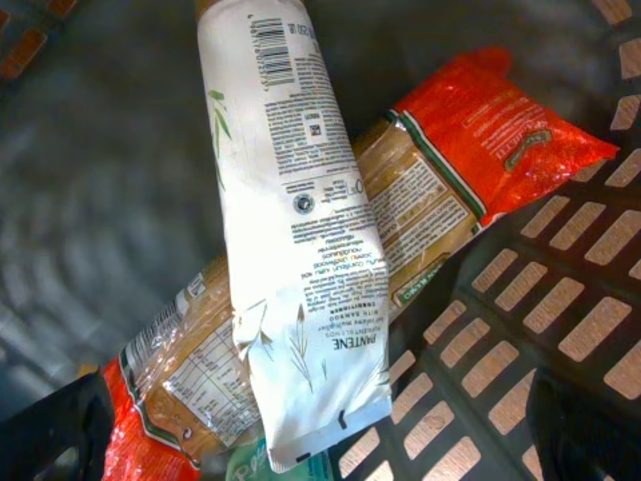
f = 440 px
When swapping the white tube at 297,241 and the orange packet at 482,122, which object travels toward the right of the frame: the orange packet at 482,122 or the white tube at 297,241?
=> The white tube.
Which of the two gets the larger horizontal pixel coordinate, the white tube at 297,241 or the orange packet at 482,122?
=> The orange packet.
